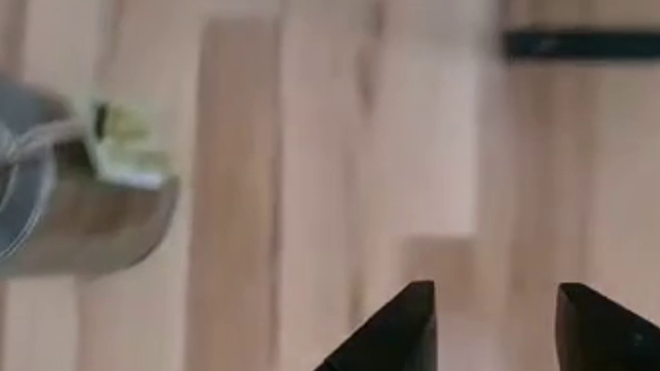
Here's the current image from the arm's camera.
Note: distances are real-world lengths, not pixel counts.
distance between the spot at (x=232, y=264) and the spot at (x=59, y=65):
0.13 meters
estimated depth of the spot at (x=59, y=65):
0.33 meters
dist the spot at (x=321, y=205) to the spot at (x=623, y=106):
0.14 meters
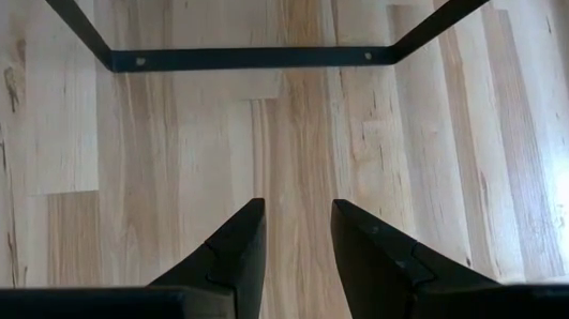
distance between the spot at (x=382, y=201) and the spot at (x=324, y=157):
0.06 meters
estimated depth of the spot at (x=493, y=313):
0.04 meters
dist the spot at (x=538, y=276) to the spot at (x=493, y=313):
0.31 meters
